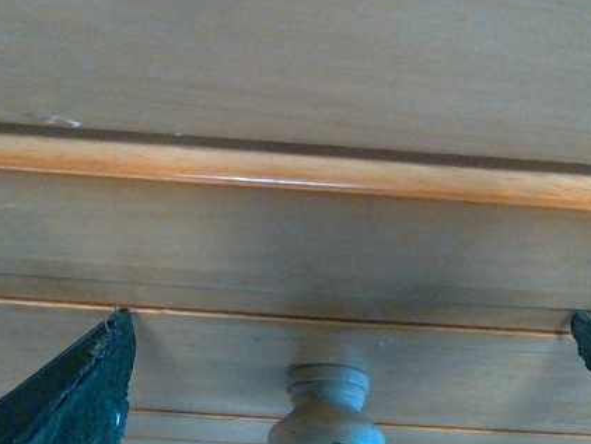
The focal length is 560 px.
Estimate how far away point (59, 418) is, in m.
0.08
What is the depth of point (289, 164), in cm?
7.0
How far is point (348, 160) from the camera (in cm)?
7.0
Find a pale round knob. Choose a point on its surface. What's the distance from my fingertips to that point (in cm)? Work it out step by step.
Where the fingertips would meet: pixel (351, 321), depth ≈ 10.0 cm
Pale round knob: pixel (328, 434), depth ≈ 11.1 cm
Ahead = object depth - fingertip depth = 11.1 - 10.0 = 1.1 cm
Right of the fingertips ≈ -0.4 cm
Down from the fingertips ≈ 2.5 cm
Distance = √(ahead² + right² + down²) = √(1.1² + (-0.4)² + 2.5²) = 2.8 cm
